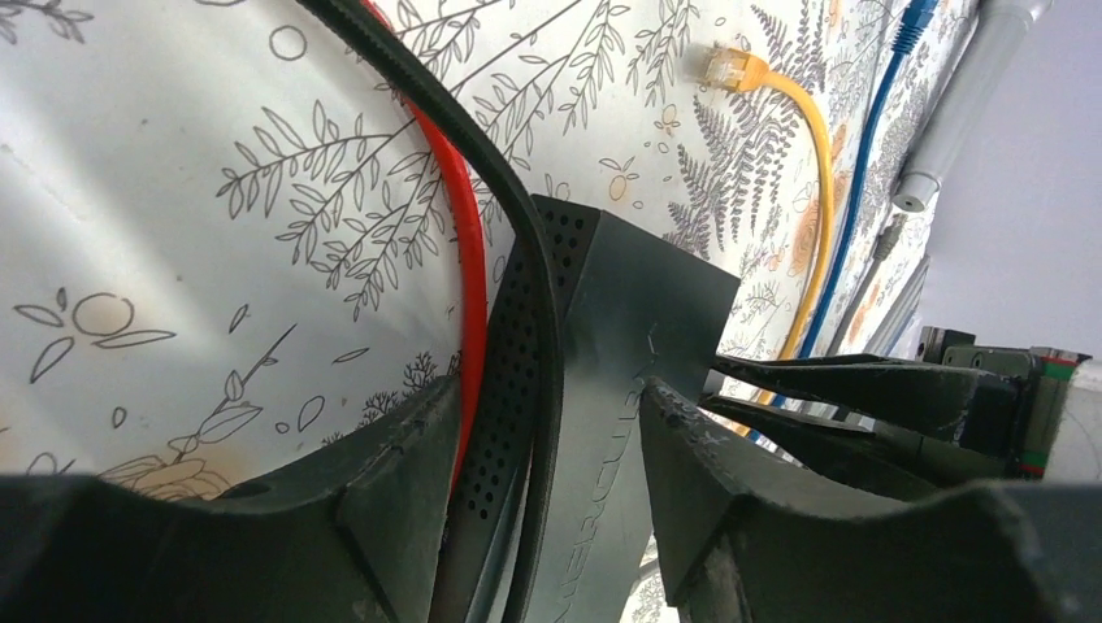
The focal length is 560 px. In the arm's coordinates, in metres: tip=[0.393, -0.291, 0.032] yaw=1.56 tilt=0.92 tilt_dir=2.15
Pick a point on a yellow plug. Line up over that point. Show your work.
Yellow plug: at (736, 72)
Going straight down, the gripper lands at: (545, 387)
Gap right in the image ~ 0.114 m
Gap up in the image ~ 0.078 m
Image right, in the arm's axes = (cos(yaw), sin(yaw)) = (cos(1.56), sin(1.56)) = (0.011, 1.000)
Image up, in the arm's axes = (-sin(yaw), cos(yaw)) = (-1.000, 0.011)
Move = gap right * image right + gap up * image up = 0.114 * (0.011, 1.000) + 0.078 * (-1.000, 0.011) = (-0.077, 0.115) m
Goal = tip + move = (0.393, -0.291) + (-0.077, 0.115) = (0.316, -0.176) m
Length of the move = sqrt((-0.077)**2 + 0.115**2) = 0.138 m
Lined up to begin with (within 0.02 m)? 0.138 >= 0.02, so no
